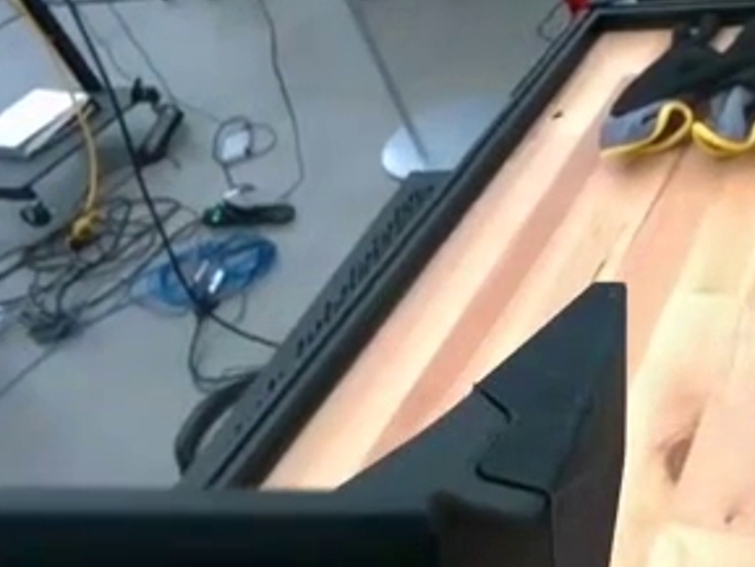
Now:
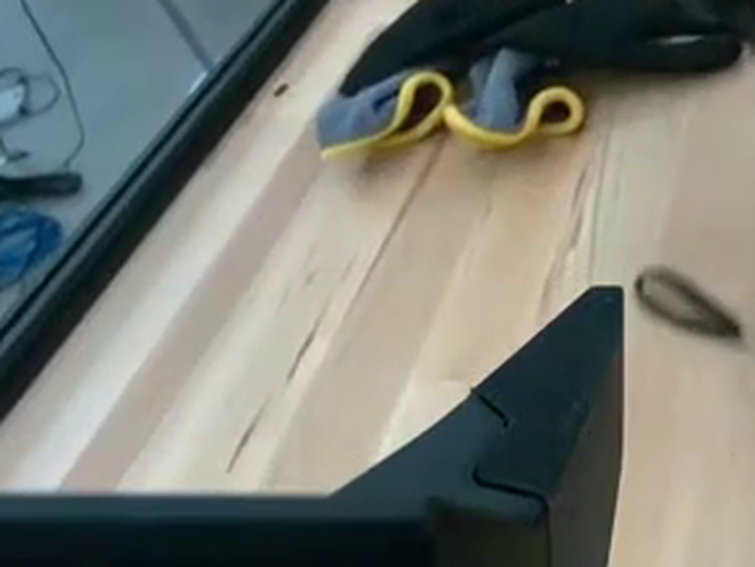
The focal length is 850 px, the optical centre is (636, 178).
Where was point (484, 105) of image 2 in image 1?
[722, 123]
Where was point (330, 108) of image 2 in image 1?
[606, 124]
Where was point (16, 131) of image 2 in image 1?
[242, 169]
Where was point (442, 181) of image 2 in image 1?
[686, 176]
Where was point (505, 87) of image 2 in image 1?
[738, 111]
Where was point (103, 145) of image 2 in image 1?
[313, 184]
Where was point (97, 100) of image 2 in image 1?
[310, 147]
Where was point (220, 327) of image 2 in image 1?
[536, 260]
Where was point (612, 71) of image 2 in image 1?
out of view
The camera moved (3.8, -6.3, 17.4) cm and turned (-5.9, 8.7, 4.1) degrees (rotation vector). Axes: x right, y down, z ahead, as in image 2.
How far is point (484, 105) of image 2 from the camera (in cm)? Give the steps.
Match in image 1: (722, 123)
Lens distortion: small
Without the rotation = (722, 123) rotated by (5.9, -8.7, -4.1) degrees = (586, 33)
Parallax in x = 586 - 484 = 102 px
Pixels from centre = 586 - 636 = -50 px
Depth = (focal length × move right - pixels from centre × move ahead) / parallax = (850 × 3.8 - (-50) × 17.4) / 102 = (3230 - (-870)) / 102 = 4100 / 102 = 40.2 cm
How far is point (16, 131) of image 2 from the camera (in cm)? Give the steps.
Match in image 1: (242, 169)
Lens distortion: too large to triangulate
Depth ≈ 228.5 cm
